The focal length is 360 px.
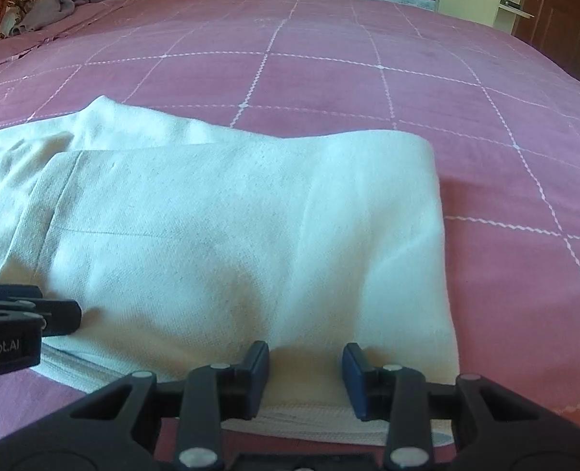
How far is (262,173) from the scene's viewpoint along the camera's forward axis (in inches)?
9.35

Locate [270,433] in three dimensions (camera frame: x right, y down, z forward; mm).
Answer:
(-8, 78, 128)

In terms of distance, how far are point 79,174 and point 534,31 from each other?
2716 millimetres

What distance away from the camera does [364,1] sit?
3.304 feet

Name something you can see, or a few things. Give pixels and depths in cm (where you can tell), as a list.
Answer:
- brown door (569,1)
- pink bedspread (410,78): 43.4 cm
- grey cloth (58,4)

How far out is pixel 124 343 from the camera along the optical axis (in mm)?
164

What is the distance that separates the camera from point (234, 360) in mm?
163

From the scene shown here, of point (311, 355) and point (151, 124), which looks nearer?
point (311, 355)

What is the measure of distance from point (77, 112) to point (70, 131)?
0.264 ft

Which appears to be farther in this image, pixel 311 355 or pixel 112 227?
pixel 112 227

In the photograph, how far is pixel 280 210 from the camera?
0.222 meters

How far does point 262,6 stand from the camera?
815mm

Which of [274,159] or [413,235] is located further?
[274,159]

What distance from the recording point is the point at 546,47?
5.912 feet

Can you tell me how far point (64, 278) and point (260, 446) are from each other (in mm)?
155

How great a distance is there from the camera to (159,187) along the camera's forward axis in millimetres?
231

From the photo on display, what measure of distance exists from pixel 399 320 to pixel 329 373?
0.046m

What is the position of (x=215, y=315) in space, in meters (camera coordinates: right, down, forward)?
(-0.038, 0.041, 0.179)
